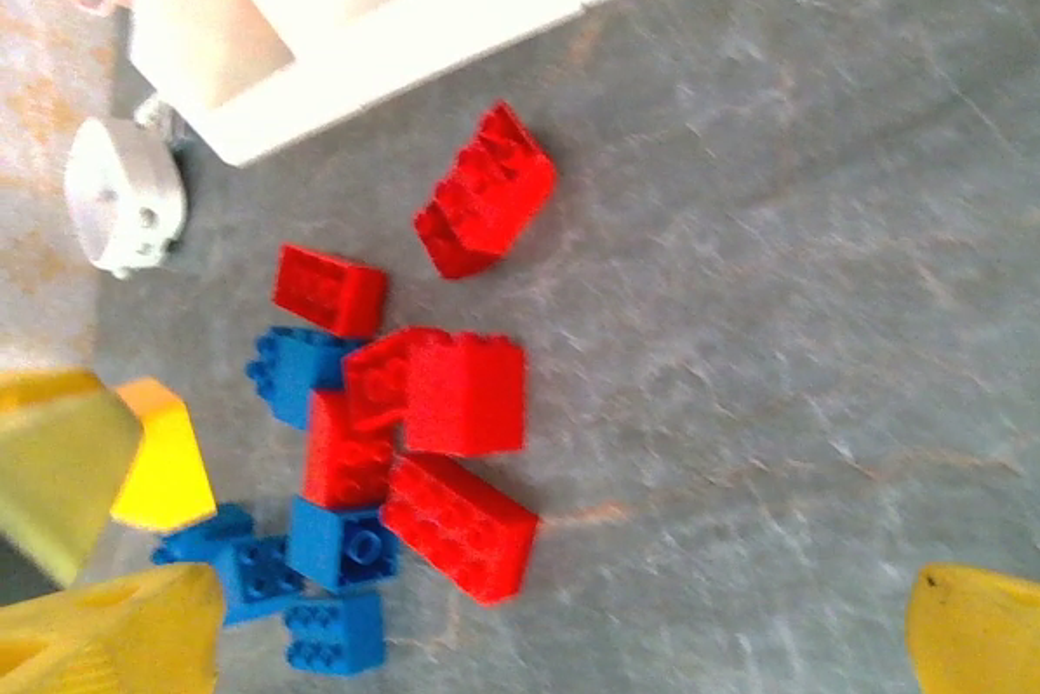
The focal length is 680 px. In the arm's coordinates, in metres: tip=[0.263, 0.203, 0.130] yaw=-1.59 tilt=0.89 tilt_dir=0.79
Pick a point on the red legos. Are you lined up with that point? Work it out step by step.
Red legos: pixel (461, 388)
Going straight down, the gripper lands at: (854, 507)
Gap right in the image ≈ -0.117 m
Gap up in the image ≈ 0.034 m
Image right, in the arm's axes = (cos(yaw), sin(yaw)) = (cos(-1.59), sin(-1.59)) = (-0.019, -1.000)
Image up, in the arm's axes = (-sin(yaw), cos(yaw)) = (1.000, -0.019)
Move = gap right × image right + gap up × image up = -0.117 × (-0.019, -1.000) + 0.034 × (1.000, -0.019) = (0.036, 0.116) m
New position = tip + move = (0.263, 0.203) + (0.036, 0.116) = (0.299, 0.319) m
Length of the move = √(0.036² + 0.116²) = 0.121 m
Lined up (within 0.02 m)? 0.121 ≥ 0.02, so no
